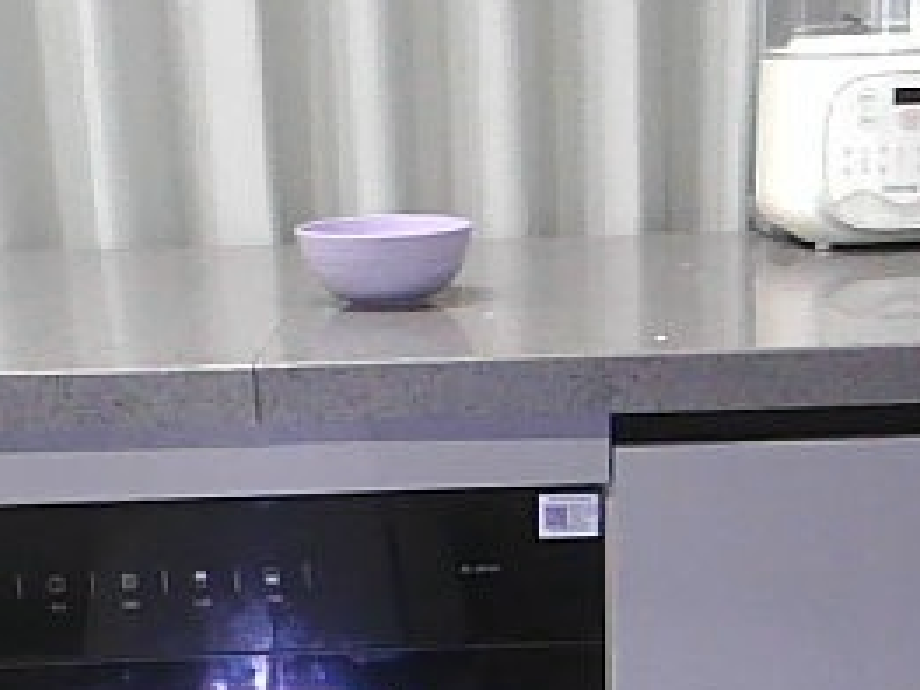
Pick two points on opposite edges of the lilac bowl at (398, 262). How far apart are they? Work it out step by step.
True size ≈ 11.8 cm
Edges: (306, 262), (463, 262)
Size in the image = 463 - 306 = 157 px
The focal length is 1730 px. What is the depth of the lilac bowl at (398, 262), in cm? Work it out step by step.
Distance = focal length · true size / size in the image = 1730 · 11.8 / 157 = 130.0 cm
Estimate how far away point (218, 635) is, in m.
1.179
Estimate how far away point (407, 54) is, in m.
1.695
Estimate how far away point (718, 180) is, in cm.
175.1
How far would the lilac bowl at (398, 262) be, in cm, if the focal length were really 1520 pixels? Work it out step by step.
Distance = focal length · true size / size in the image = 1520 · 11.8 / 157 = 114.2 cm
